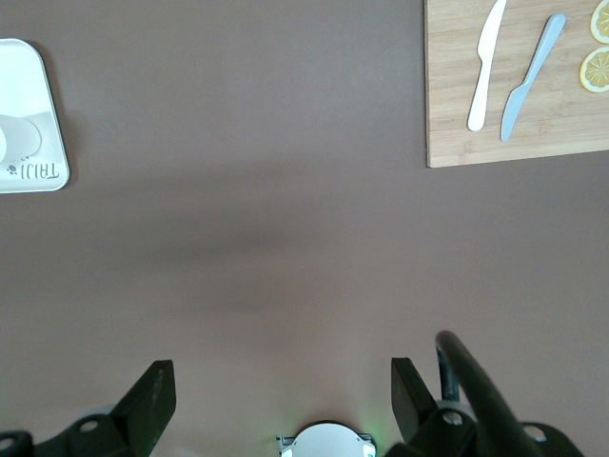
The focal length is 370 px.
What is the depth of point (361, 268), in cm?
62.5
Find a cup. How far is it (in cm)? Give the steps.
Position in the image: (20, 135)
Opposite edges: (20, 118), (20, 157)
Size in pixels = 157 - 118 = 39 px
Actual size: about 5.9 cm
Distance = focal length * actual size / size in pixels = 370 * 5.9 / 39 = 56.0 cm
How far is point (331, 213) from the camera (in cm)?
59.8
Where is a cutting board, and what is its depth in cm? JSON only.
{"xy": [563, 118], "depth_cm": 54.4}
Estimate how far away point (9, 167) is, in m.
0.583
